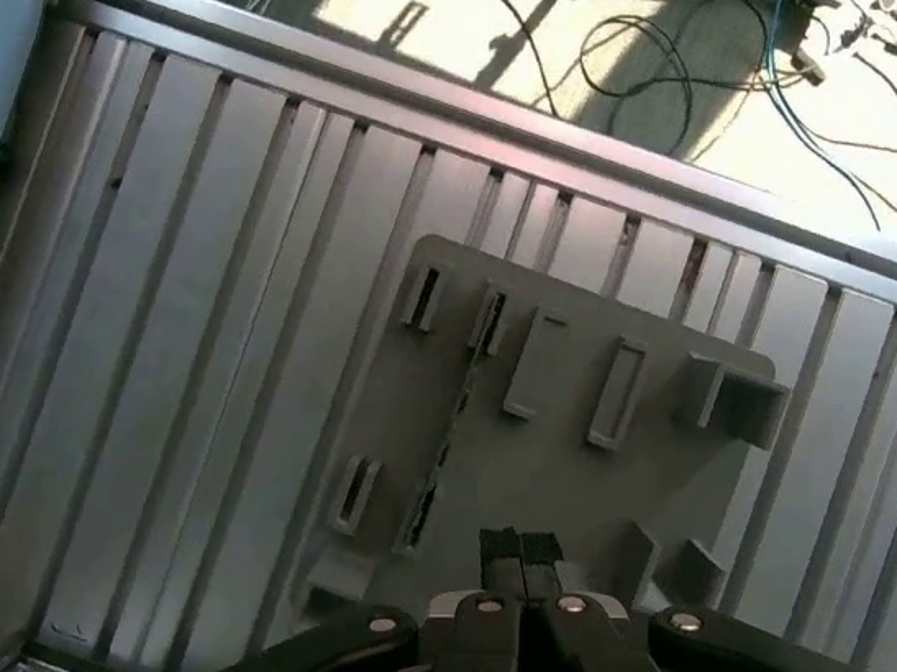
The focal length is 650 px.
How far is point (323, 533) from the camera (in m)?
0.349
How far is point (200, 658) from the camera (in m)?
0.352
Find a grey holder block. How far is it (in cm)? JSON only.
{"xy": [737, 404], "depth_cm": 34.6}
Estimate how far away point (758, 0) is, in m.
1.195
